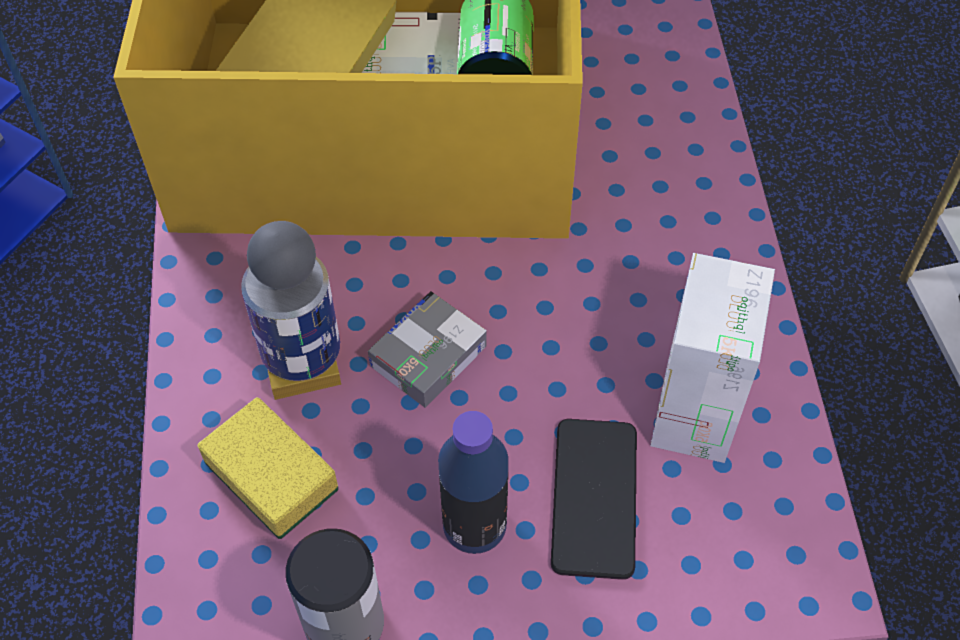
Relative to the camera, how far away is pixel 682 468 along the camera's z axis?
3.664 feet

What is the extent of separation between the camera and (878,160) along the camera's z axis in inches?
97.48

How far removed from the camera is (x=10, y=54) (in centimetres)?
211.8

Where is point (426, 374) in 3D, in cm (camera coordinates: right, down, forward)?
(-4.8, 4.9, 113.7)

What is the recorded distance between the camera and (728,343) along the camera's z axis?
98.2cm

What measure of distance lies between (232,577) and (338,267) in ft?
1.074

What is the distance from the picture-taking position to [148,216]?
7.908ft

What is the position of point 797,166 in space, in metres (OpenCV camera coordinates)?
(0.621, -0.300, 2.469)

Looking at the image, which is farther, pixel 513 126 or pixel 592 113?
pixel 592 113

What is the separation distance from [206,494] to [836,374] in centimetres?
140.5

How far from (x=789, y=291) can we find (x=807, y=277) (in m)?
1.148

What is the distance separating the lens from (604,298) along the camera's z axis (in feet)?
3.989

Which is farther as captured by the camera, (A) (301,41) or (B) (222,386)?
(A) (301,41)

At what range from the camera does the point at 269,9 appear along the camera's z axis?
1.268 metres

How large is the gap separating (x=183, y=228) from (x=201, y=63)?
208mm

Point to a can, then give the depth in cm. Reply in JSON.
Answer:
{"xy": [496, 38], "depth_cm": 120.8}

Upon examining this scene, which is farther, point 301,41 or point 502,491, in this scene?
point 301,41

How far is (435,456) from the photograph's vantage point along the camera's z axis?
112.4 cm
